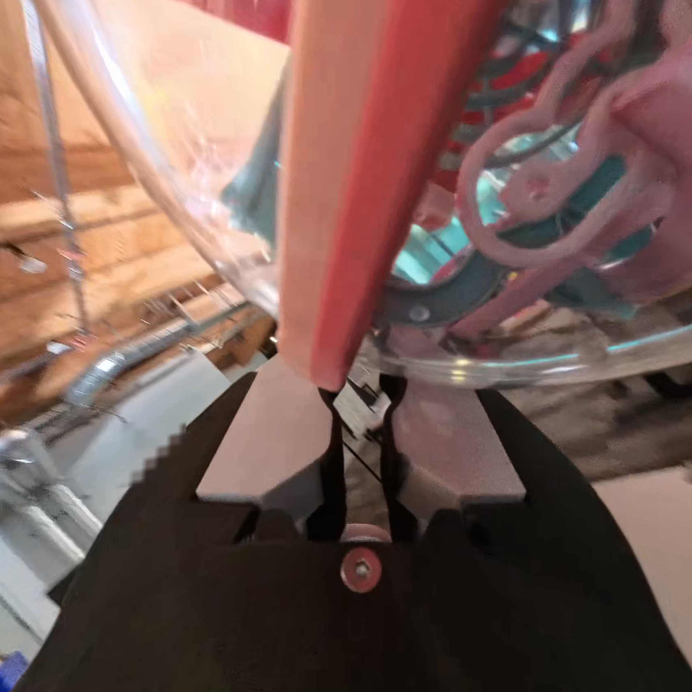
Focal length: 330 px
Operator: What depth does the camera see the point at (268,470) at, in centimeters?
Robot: 6.9 centimeters
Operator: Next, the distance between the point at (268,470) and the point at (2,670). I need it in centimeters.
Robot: 193.6 centimeters
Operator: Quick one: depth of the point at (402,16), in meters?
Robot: 0.026 meters
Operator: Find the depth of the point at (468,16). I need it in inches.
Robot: 1.1 inches
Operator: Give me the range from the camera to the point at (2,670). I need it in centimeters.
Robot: 120.4 centimeters
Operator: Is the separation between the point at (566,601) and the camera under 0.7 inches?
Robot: no
